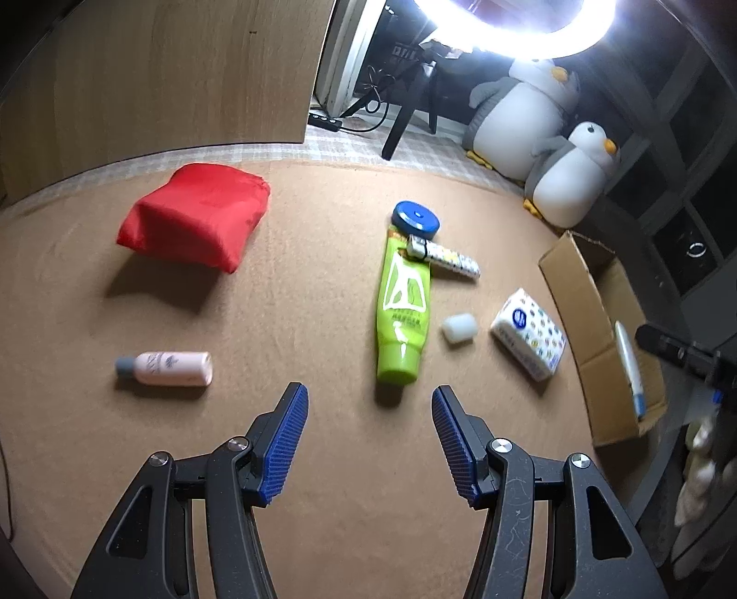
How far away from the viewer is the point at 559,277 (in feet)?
0.96

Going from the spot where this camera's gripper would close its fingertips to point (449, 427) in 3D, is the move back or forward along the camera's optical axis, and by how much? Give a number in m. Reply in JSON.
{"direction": "back", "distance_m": 0.040}

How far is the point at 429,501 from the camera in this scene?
164 mm

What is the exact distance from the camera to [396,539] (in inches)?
5.70

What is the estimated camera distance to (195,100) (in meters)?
0.22

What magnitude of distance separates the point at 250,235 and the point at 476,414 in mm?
241

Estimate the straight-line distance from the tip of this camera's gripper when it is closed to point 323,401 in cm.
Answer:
6.2

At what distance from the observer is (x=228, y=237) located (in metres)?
0.17

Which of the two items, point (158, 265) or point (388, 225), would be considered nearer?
point (158, 265)

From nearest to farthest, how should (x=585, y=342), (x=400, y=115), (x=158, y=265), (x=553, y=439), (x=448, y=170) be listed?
(x=158, y=265) < (x=553, y=439) < (x=585, y=342) < (x=400, y=115) < (x=448, y=170)

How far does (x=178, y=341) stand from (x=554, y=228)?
54.9cm

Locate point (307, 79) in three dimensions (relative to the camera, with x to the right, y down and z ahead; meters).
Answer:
(-0.074, -0.279, 0.245)

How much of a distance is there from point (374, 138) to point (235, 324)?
347 millimetres

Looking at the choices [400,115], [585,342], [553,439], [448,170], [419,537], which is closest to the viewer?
[419,537]

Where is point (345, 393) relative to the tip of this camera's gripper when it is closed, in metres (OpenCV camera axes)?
(-0.016, 0.019, 0.056)

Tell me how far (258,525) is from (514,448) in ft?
0.50

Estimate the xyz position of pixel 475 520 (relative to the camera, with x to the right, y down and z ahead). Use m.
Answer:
(0.080, 0.157, 0.162)

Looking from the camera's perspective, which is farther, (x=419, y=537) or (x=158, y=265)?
(x=158, y=265)

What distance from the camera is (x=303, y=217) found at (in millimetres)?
250

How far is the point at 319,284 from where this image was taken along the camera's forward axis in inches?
8.68

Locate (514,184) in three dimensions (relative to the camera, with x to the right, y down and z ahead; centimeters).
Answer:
(27.6, -24.7, 44.8)

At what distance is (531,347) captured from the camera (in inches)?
8.73

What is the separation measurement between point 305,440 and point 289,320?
8.5 centimetres

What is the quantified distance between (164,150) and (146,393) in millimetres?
309

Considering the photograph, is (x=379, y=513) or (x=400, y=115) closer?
(x=379, y=513)

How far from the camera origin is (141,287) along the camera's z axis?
172 millimetres

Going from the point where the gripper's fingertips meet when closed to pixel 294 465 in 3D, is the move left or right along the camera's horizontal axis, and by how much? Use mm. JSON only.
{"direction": "left", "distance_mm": 47}
